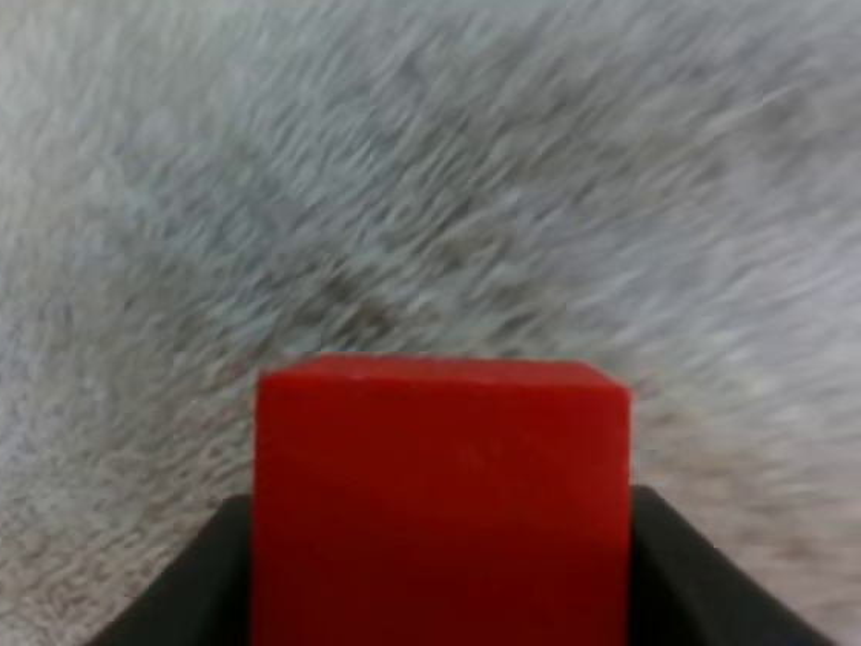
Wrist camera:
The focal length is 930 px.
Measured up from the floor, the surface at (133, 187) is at 0 centimeters.
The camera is 16 centimeters above the floor.
